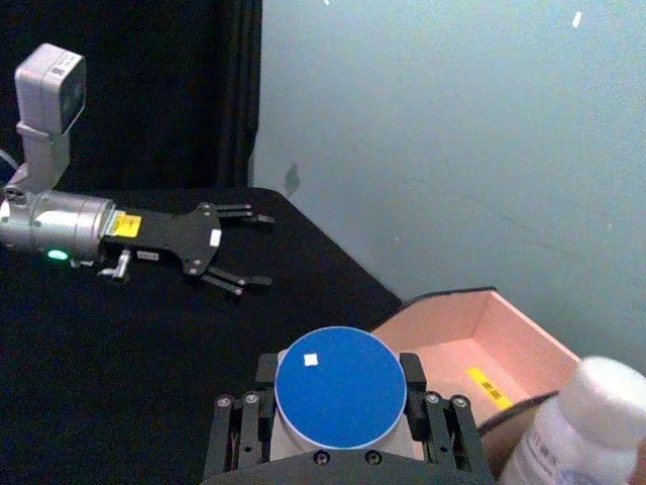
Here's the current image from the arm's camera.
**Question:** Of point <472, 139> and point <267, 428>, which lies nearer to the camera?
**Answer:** point <267, 428>

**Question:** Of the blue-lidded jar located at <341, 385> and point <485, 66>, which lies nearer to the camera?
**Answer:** the blue-lidded jar located at <341, 385>

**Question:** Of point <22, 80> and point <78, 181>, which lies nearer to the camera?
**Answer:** point <22, 80>

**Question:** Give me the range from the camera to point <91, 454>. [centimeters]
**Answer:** around 30.8 cm

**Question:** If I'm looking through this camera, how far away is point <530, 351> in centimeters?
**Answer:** around 31.9 cm

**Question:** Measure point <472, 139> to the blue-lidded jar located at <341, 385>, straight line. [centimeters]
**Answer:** around 38.4 cm

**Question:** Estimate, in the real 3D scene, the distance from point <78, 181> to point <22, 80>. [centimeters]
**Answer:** around 71.3 cm

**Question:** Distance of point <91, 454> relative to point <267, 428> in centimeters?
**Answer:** around 26.1 cm

